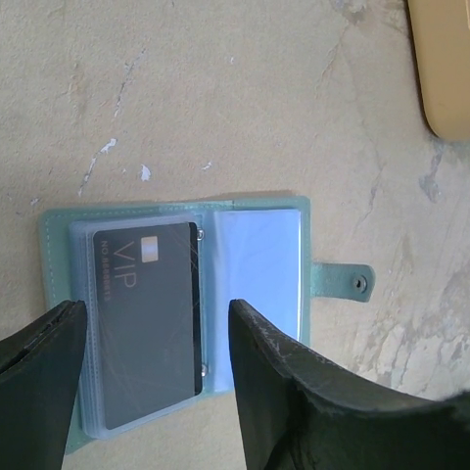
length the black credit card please I'd guess 0.084 metres.
